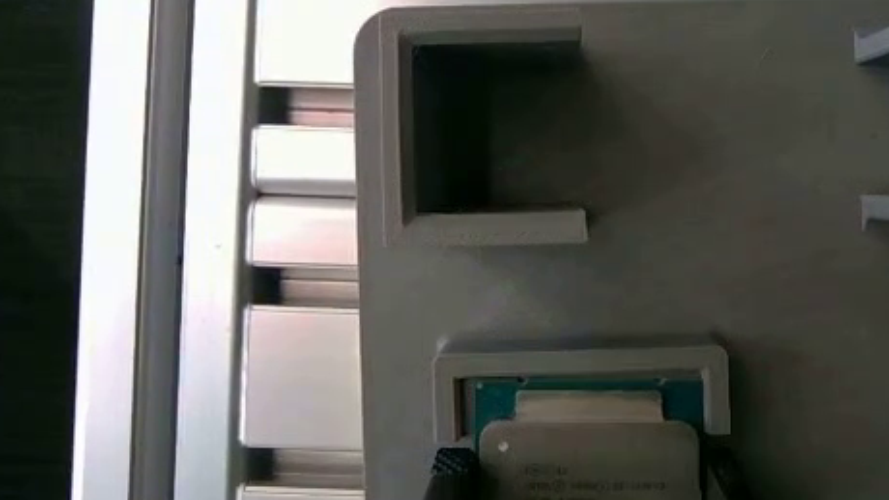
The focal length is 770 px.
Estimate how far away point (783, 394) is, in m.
0.162
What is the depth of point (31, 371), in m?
1.001
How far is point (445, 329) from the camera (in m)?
0.161
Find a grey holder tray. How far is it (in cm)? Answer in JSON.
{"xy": [717, 138], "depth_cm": 16.3}
